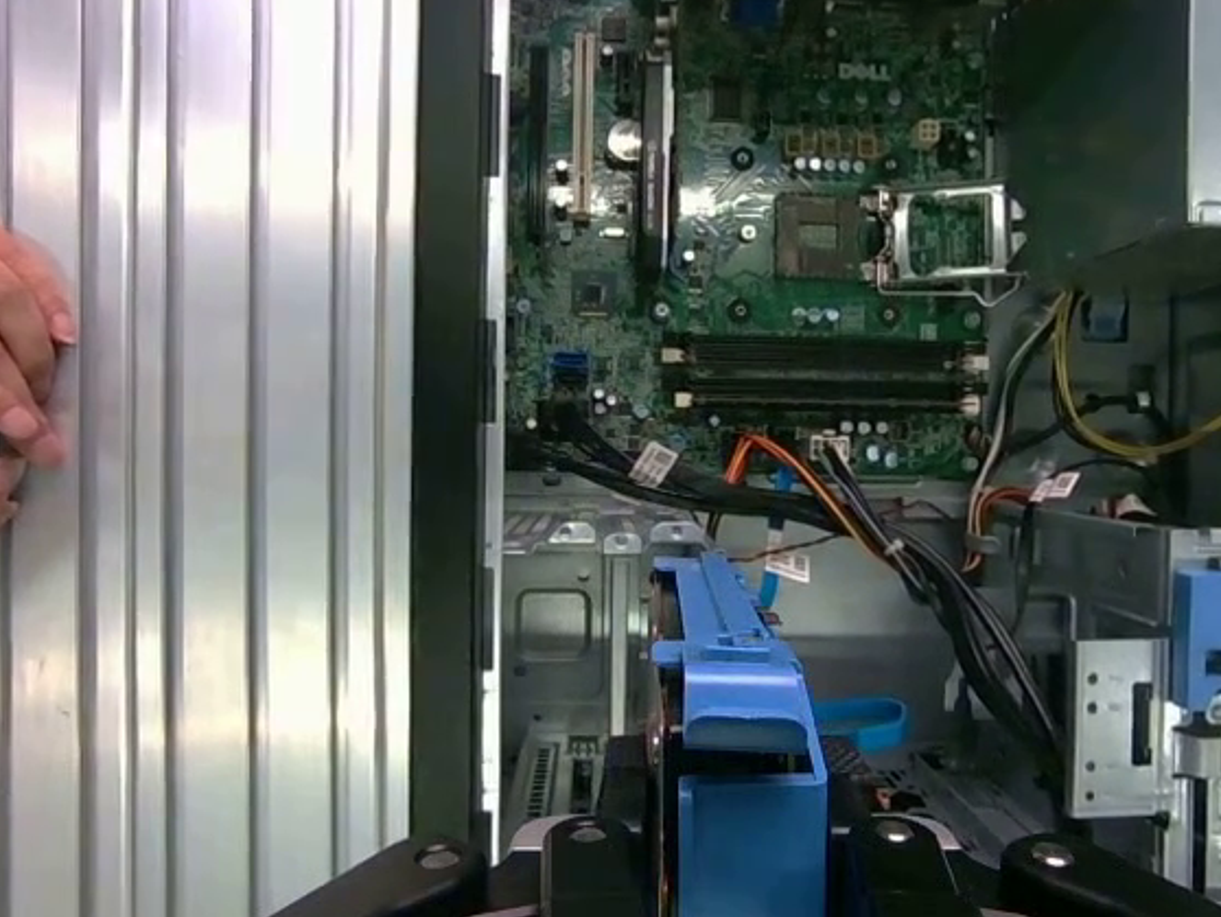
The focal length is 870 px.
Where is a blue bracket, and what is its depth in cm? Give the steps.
Location: (753, 826)
Edges: (688, 761), (819, 749)
Apparent size = sqrt((819 - 688)^2 + (761 - 749)^2) = 132 px
Real size: about 1.9 cm
Depth = focal length * real size / apparent size = 870 * 1.9 / 132 = 12.5 cm
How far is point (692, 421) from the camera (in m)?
0.42
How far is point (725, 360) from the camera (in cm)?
42.1
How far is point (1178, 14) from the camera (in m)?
0.31
